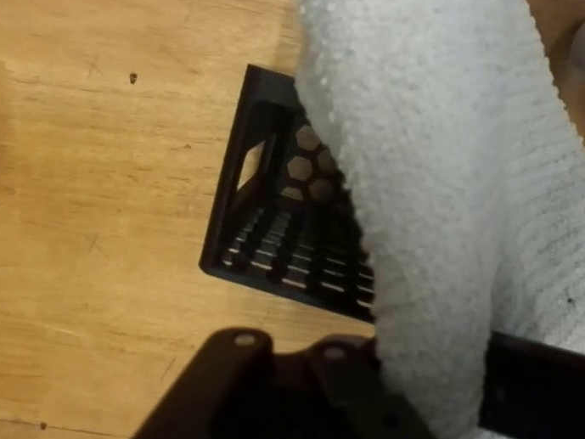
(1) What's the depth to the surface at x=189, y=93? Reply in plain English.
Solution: About 0.355 m.
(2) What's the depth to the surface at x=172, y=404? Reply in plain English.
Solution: About 0.108 m.
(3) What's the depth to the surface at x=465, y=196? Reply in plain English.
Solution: About 0.138 m.
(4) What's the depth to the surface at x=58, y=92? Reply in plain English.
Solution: About 0.362 m.
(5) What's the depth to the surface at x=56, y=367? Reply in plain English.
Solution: About 0.401 m.
